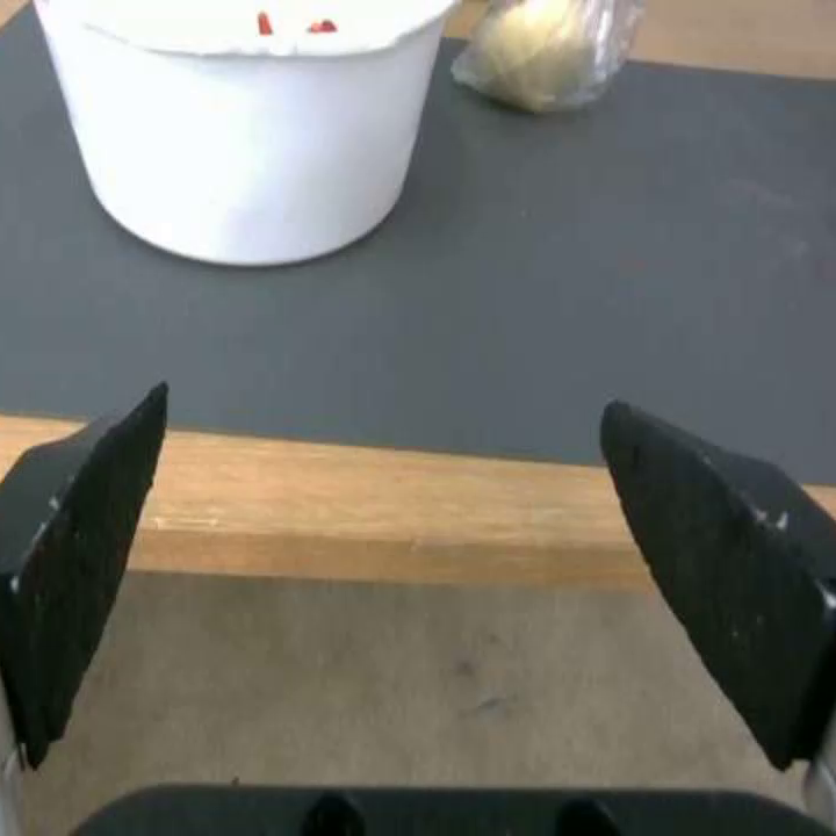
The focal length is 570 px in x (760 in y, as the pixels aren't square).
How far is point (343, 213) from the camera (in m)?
0.286
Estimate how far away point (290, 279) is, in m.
0.290
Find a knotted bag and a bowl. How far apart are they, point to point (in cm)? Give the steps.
Knotted bag: pixel (543, 53), depth ≈ 38.4 cm
Bowl: pixel (246, 127), depth ≈ 23.8 cm
Gap in the image plane ≈ 20.5 cm
Depth gap = 38.4 - 23.8 = 14.6 cm
Total distance = sqrt(gap in the image plane^2 + depth gap^2) = sqrt(20.5^2 + 14.6^2) = 25.2 cm
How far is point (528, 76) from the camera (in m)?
0.396
